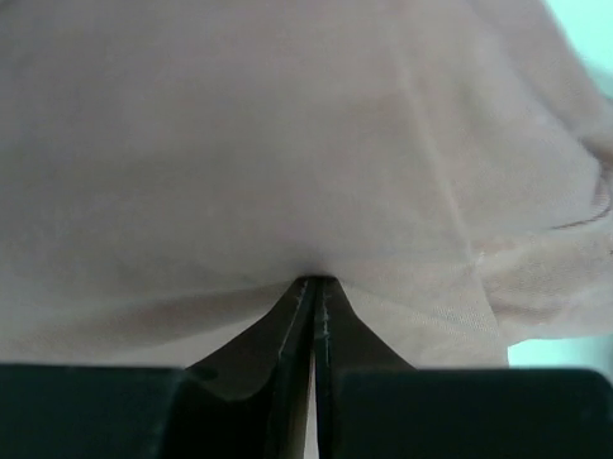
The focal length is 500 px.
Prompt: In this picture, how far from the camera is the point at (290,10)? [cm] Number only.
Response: 11.0

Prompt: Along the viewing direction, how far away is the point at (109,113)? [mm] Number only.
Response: 113

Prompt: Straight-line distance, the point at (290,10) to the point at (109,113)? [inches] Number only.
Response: 1.8

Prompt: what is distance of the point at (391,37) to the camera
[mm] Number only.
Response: 116

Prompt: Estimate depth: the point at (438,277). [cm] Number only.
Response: 14.8

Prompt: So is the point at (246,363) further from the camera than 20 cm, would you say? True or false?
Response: False

